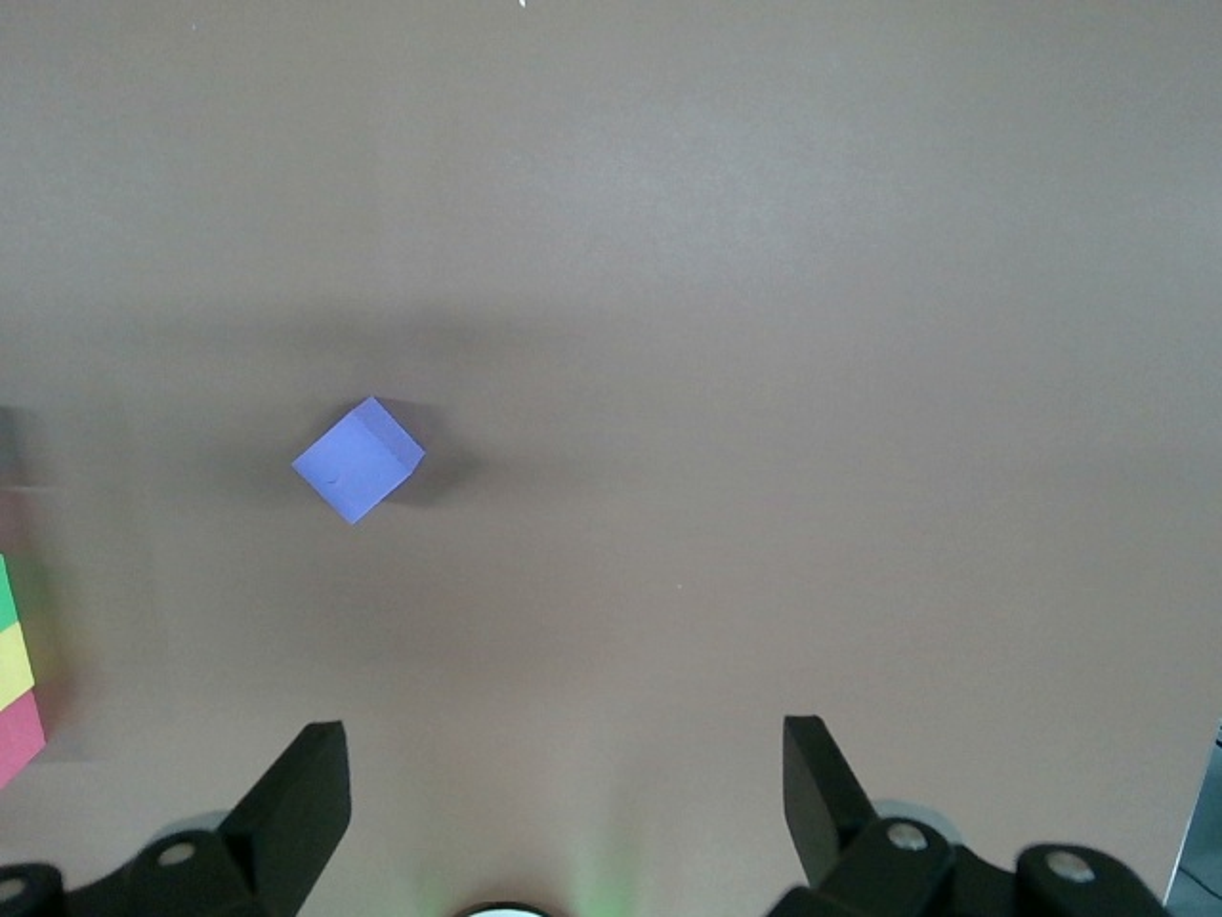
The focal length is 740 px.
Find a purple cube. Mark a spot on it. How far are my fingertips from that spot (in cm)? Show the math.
Where the fingertips would meet: at (566, 730), depth: about 16.4 cm
Purple cube: at (367, 453), depth: about 51.8 cm
Ahead = object depth - fingertip depth = 51.8 - 16.4 = 35.4 cm
Right of the fingertips: about -16.3 cm
Down from the fingertips: about -6.5 cm
Total distance = sqrt(ahead^2 + right^2 + down^2) = sqrt(35.4^2 + (-16.3)^2 + (-6.5)^2) = 39.5 cm
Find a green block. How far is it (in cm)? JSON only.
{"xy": [6, 591], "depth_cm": 58.5}
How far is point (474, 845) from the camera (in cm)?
68.8
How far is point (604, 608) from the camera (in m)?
0.627
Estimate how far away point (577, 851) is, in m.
0.696
